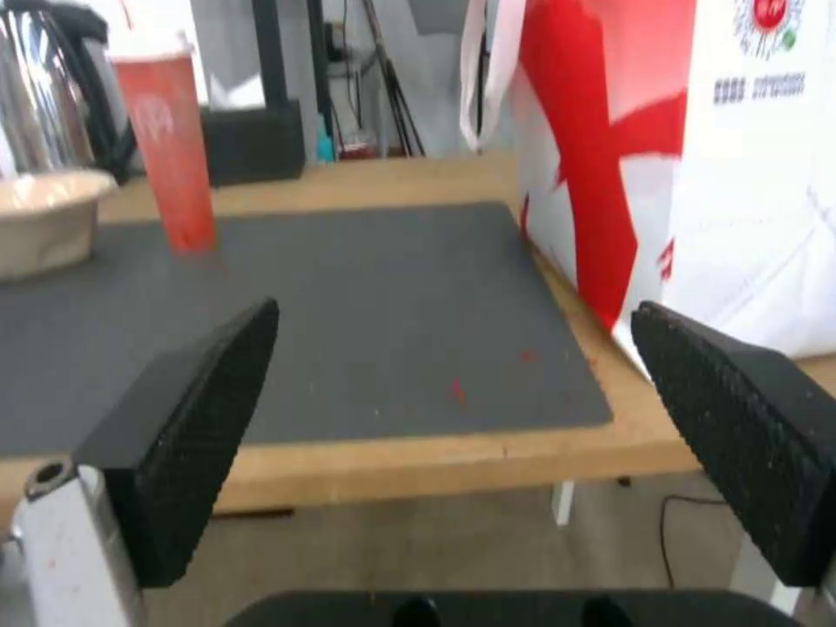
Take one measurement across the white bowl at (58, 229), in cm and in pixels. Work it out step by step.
Real size ≈ 12.5 cm
Endpoints: (58, 172), (58, 267)
Size in the image = 267 - 172 = 95 px
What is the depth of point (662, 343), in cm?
10.8
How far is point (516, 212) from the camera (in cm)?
62.1
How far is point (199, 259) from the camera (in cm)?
52.3
